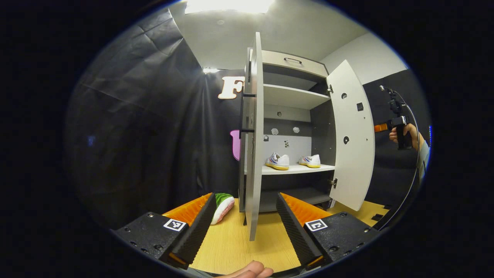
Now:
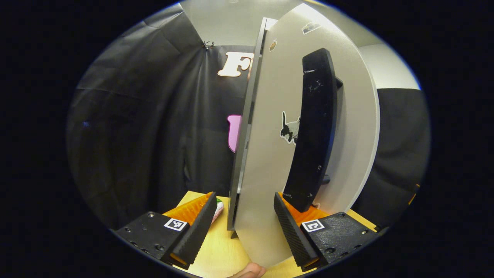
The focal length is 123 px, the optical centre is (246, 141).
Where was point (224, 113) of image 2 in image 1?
[227, 129]
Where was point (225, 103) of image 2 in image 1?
[227, 120]
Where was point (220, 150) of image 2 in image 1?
[226, 161]
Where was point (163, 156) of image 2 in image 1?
[179, 165]
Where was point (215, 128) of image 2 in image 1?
[220, 143]
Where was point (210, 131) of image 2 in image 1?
[217, 145]
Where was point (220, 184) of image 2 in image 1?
[229, 190]
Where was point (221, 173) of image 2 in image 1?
[230, 180]
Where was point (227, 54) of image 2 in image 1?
[224, 79]
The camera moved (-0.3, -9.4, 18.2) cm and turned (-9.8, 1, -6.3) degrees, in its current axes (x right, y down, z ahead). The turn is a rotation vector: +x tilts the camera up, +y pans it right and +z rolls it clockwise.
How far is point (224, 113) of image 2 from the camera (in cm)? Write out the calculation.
In image 1: (227, 129)
Lens distortion: small
With the camera's turn undone = (227, 129) rotated by (9.8, -1, 6.3) degrees = (227, 105)
Shift in y = 105 − 113 = -8 px, too small to triangulate
Depth ≈ 87.0 cm
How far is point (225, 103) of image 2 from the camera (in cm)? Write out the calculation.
In image 1: (227, 120)
Lens distortion: too large to triangulate
Depth ≈ 85.7 cm
